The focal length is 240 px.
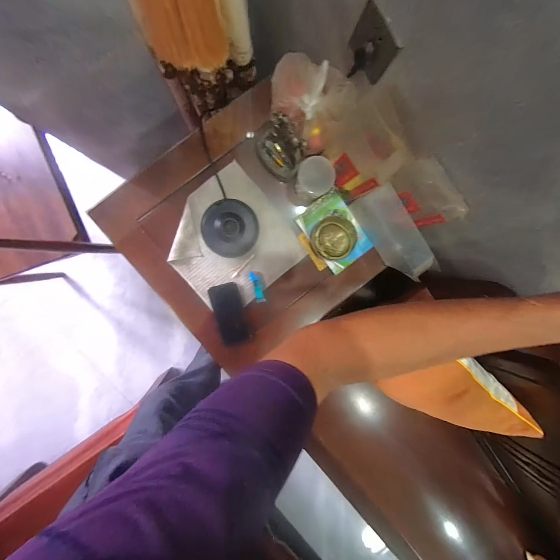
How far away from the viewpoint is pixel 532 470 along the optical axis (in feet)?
2.563

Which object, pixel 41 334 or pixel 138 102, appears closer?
pixel 138 102

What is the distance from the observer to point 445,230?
53.7cm

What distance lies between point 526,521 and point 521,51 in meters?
1.659

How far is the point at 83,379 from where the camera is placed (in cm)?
115.1

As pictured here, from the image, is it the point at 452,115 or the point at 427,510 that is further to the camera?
the point at 427,510

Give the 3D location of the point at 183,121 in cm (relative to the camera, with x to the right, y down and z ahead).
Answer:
(-30.3, -49.7, 75.6)

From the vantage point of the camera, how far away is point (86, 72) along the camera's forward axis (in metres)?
0.530

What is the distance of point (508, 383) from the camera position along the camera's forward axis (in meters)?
0.682

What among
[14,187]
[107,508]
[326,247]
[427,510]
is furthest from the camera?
[427,510]

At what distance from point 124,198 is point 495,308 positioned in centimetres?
67.0

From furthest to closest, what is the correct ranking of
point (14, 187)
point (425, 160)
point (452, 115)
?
1. point (14, 187)
2. point (425, 160)
3. point (452, 115)

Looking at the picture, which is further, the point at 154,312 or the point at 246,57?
the point at 154,312

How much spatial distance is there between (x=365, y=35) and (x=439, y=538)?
7.380 feet

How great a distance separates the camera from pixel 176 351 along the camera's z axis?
3.894 ft

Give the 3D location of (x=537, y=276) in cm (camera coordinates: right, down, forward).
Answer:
(42.1, -0.5, 39.4)

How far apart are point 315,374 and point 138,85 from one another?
80.2 cm

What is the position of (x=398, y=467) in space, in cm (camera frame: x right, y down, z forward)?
(75.7, 119.7, 153.6)

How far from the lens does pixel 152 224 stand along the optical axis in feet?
1.903

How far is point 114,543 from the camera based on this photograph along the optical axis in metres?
0.104

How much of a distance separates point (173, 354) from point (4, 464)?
93.6 centimetres

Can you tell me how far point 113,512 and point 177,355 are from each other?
3.868ft

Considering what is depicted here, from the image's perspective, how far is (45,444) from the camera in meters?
1.155
